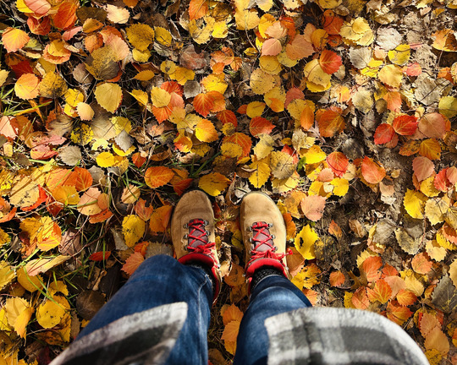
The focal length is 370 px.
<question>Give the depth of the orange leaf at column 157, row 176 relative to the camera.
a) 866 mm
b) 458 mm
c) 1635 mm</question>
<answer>a)</answer>
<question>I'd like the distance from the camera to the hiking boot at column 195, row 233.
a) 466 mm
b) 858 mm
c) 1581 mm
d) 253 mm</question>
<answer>b)</answer>
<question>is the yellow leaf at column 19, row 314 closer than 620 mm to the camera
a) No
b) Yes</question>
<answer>a)</answer>
